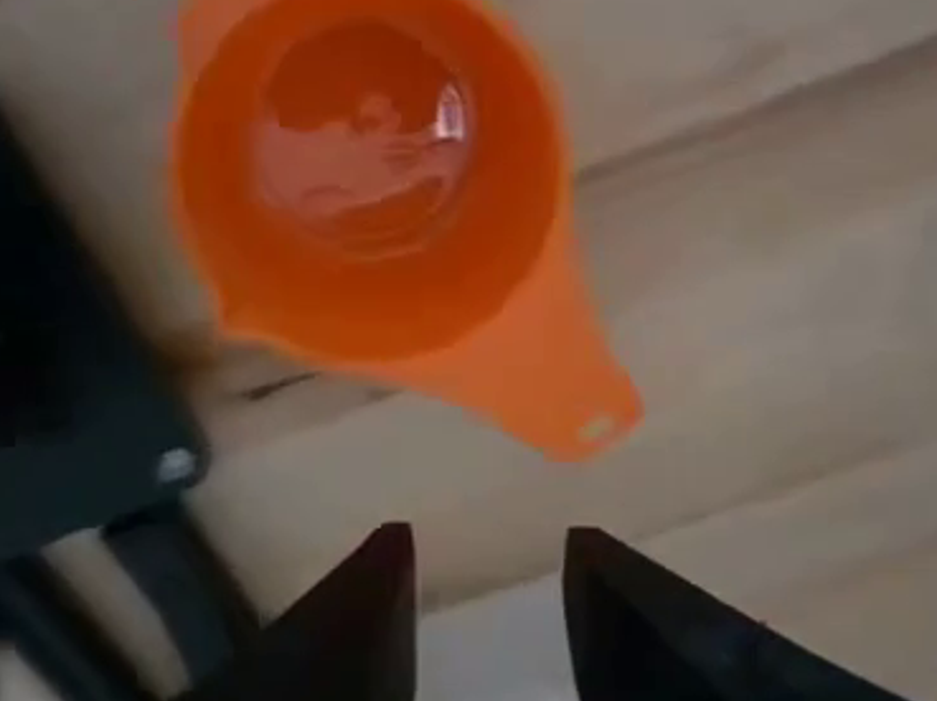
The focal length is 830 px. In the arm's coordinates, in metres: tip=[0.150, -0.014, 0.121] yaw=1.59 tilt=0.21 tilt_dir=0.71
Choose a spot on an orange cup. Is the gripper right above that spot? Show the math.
Orange cup: pixel (366, 166)
Spot straight below the gripper: (415, 307)
Offset right in the picture ≈ -0.008 m
Offset up in the picture ≈ 0.026 m
Picture right, in the arm's axes = (cos(yaw), sin(yaw)) = (cos(1.59), sin(1.59)) = (-0.019, 1.000)
Picture up, in the arm's axes = (-sin(yaw), cos(yaw)) = (-1.000, -0.019)
Move = offset right * picture right + offset up * picture up = -0.008 * (-0.019, 1.000) + 0.026 * (-1.000, -0.019) = (-0.026, -0.008) m
Target = tip + move = (0.150, -0.014) + (-0.026, -0.008) = (0.124, -0.022) m
Length of the move = sqrt((-0.026)^2 + (-0.008)^2) = 0.027 m
Lined up (within 0.02 m)? 0.027 >= 0.02, so no
